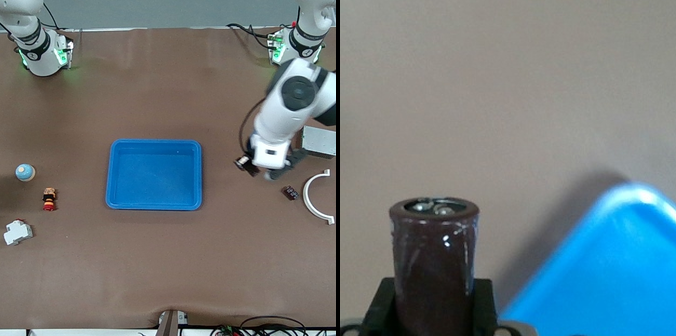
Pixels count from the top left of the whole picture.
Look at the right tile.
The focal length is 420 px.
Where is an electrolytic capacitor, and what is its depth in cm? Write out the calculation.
Position in the image: (433, 296)
Endpoints: (395, 298), (473, 298)
Size in pixels = 473 - 395 = 78 px
Real size: about 2.6 cm
Depth = focal length * real size / size in pixels = 420 * 2.6 / 78 = 14.0 cm
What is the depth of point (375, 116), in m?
0.345
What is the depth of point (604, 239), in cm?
36.5
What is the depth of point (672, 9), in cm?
34.0
